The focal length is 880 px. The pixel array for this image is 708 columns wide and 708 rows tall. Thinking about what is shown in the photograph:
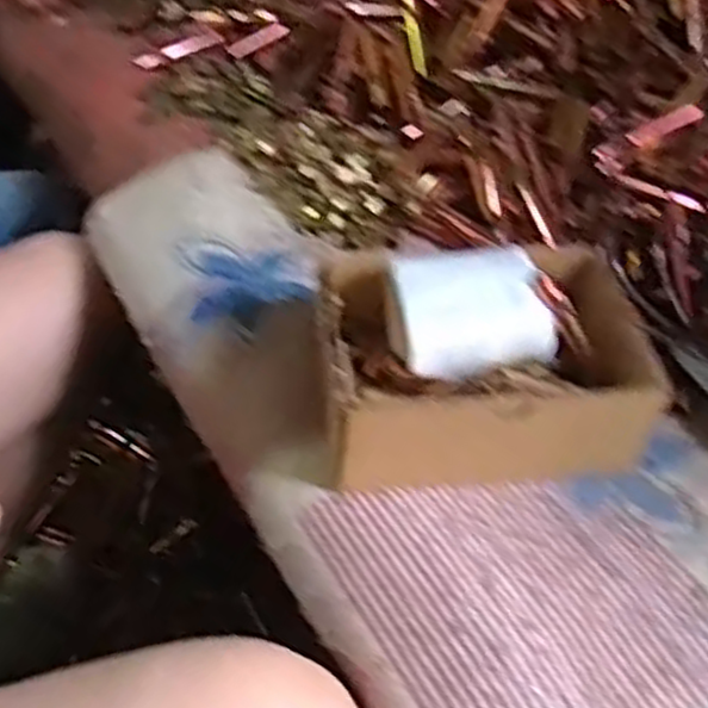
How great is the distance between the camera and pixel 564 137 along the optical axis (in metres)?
0.665

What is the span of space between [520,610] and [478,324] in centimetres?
16.1

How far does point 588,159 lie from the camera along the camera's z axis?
2.097 ft

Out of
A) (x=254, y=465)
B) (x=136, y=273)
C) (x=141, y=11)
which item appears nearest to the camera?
(x=254, y=465)

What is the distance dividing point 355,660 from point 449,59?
0.497m

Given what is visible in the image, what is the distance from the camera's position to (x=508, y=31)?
723 millimetres

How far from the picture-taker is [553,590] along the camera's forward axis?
465 millimetres

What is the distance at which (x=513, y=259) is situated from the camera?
0.520 meters

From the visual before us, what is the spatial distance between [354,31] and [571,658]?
1.831 feet

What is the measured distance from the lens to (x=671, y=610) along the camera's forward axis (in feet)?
1.507

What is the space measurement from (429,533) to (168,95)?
1.660ft

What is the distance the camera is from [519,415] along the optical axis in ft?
1.538

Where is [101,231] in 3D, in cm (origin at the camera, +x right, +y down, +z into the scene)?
(-19.7, -9.4, 69.1)

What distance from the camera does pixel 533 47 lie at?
71.6cm

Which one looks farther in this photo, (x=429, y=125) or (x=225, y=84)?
(x=225, y=84)

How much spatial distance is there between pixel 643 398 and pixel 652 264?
0.562 feet

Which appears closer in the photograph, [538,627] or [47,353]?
[538,627]

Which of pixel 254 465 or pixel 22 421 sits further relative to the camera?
pixel 22 421

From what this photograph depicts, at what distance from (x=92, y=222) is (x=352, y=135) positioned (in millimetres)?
218

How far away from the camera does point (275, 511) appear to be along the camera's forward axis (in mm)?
514

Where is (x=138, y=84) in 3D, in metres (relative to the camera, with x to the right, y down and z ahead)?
(-0.195, -0.243, 0.815)

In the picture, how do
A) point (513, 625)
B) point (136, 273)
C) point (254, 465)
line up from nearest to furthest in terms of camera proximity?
point (513, 625)
point (254, 465)
point (136, 273)

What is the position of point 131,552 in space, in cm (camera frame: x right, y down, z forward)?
(-26.3, 23.5, 101.9)
